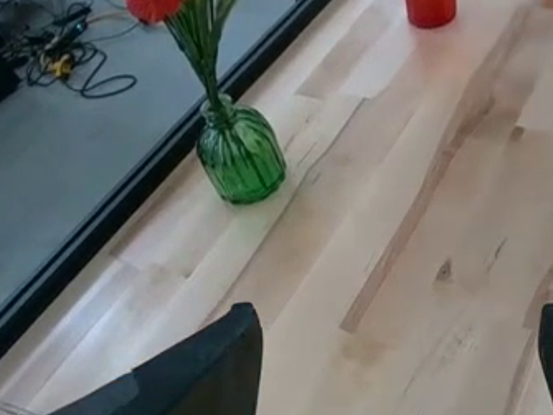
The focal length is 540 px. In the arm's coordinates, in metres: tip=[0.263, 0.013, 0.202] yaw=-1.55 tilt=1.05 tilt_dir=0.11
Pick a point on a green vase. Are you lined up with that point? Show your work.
Green vase: pixel (238, 147)
Where the gripper would land if lowered straight down: below the picture
Error right in the picture ≈ -0.131 m
Error up in the picture ≈ 0.266 m
Picture right, in the arm's axes = (cos(yaw), sin(yaw)) = (cos(-1.55), sin(-1.55)) = (0.021, -1.000)
Picture up, in the arm's axes = (-sin(yaw), cos(yaw)) = (1.000, 0.021)
Move = error right · picture right + error up · picture up = -0.131 · (0.021, -1.000) + 0.266 · (1.000, 0.021) = (0.263, 0.137) m
New position = tip + move = (0.263, 0.013) + (0.263, 0.137) = (0.526, 0.150) m
Length of the move = √(0.263² + 0.137²) = 0.297 m
Lined up (within 0.02 m)? 0.297 ≥ 0.02, so no
